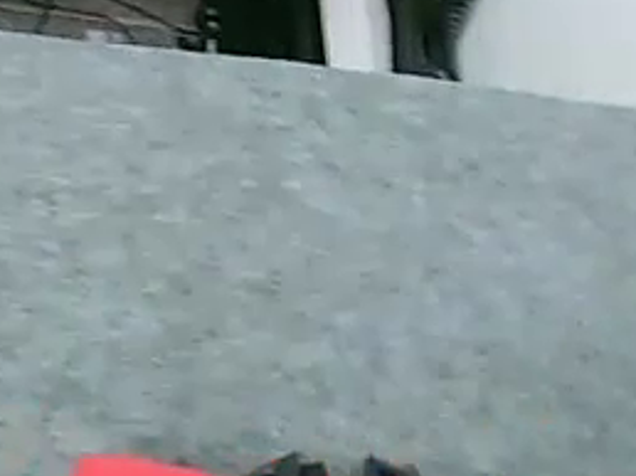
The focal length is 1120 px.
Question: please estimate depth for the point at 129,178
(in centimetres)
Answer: ~40.2 centimetres

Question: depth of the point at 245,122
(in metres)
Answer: ~0.417 metres

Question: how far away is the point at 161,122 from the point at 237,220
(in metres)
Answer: ~0.050 metres

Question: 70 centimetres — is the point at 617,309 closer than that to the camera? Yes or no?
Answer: yes

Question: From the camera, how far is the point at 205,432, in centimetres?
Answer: ~35.8 centimetres

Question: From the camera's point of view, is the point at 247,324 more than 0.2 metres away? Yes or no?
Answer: yes

